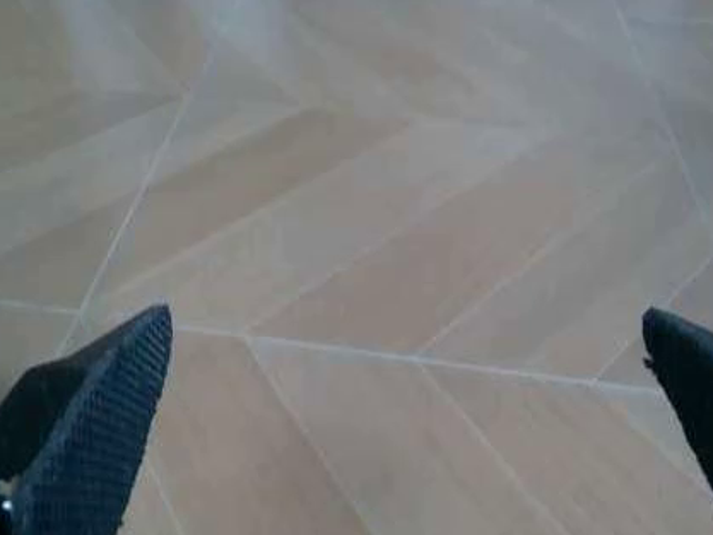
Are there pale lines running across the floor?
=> Yes
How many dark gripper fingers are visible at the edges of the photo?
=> Two
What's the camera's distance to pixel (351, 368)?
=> 61.8cm.
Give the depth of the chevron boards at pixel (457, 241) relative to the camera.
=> 74.8cm.
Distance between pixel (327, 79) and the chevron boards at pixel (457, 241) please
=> 38.8cm.
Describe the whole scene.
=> The view looks down at a tan and beige floor with a slanted, wood-like pattern crossed by pale lines. Dark, textured gripper fingers reach in from the lower left and right edges. No loose objects lie on the floor between them.
